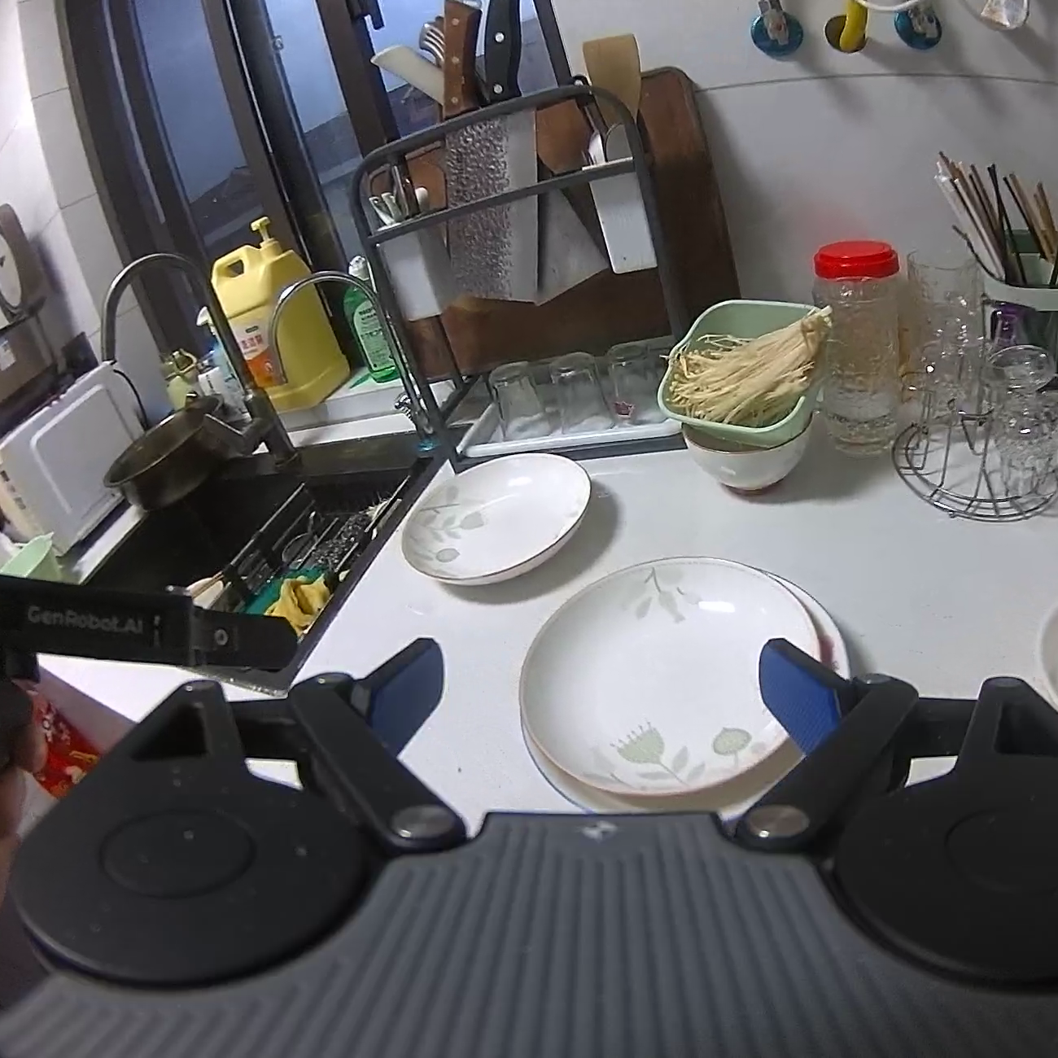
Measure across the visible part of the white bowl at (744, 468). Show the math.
Real size ≈ 9.1 cm
Edge pixels: (693, 458), (799, 460)
Size in pixels = √((799 − 693)² + (460 − 458)²) = 106 px
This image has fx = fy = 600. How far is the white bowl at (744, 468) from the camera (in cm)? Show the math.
Depth = focal length × real size / size in pixels = 600 × 9.1 / 106 = 51.5 cm
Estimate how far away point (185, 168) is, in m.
0.85
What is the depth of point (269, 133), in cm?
79.3
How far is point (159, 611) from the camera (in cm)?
14.6
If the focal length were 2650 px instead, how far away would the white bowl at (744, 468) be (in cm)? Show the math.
Depth = focal length × real size / size in pixels = 2650 × 9.1 / 106 = 227.5 cm
